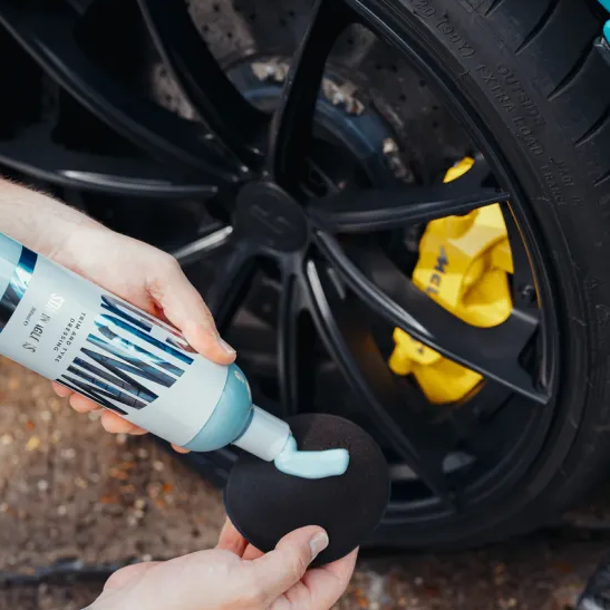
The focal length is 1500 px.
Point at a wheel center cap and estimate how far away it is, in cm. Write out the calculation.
Position in the image: (271, 218)
Opposite edges: (240, 191), (305, 245)
Apparent size = √((305 − 240)² + (245 − 191)²) = 85 px
True size ≈ 6.3 cm
Depth = focal length × true size ÷ apparent size = 1500 × 6.3 ÷ 85 = 111.2 cm
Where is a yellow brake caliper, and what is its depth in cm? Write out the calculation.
Position in the image: (457, 289)
Opposite edges: (431, 400), (473, 162)
Apparent size = √((473 − 431)² + (400 − 162)²) = 242 px
True size ≈ 18.2 cm
Depth = focal length × true size ÷ apparent size = 1500 × 18.2 ÷ 242 = 112.8 cm
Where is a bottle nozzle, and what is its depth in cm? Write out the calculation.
Position in the image: (263, 435)
Opposite edges: (242, 449), (284, 422)
Apparent size = √((284 − 242)² + (449 − 422)²) = 50 px
True size ≈ 3.3 cm
Depth = focal length × true size ÷ apparent size = 1500 × 3.3 ÷ 50 = 99.0 cm
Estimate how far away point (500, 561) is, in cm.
127.3
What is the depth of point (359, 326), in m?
1.177
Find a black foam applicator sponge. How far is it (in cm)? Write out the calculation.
Position in the image: (312, 499)
Opposite edges: (228, 513), (387, 470)
Apparent size = √((387 − 228)² + (513 − 470)²) = 165 px
True size ≈ 10.9 cm
Depth = focal length × true size ÷ apparent size = 1500 × 10.9 ÷ 165 = 99.1 cm
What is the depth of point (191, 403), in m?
0.934
